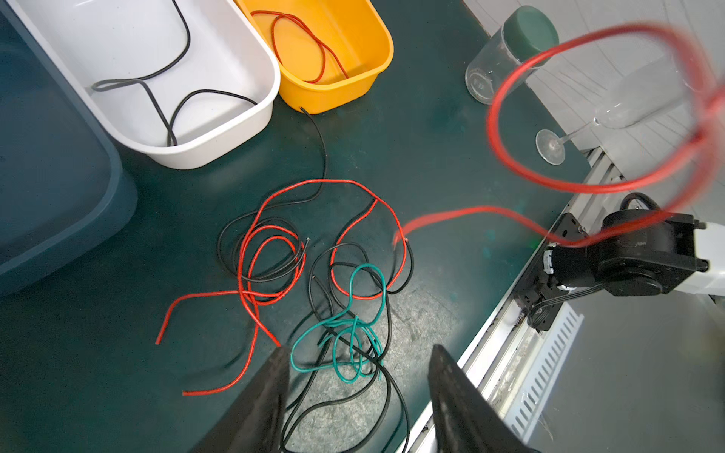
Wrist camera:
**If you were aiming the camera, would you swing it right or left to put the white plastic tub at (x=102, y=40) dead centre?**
left

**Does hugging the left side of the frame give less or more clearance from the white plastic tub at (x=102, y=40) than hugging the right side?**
less

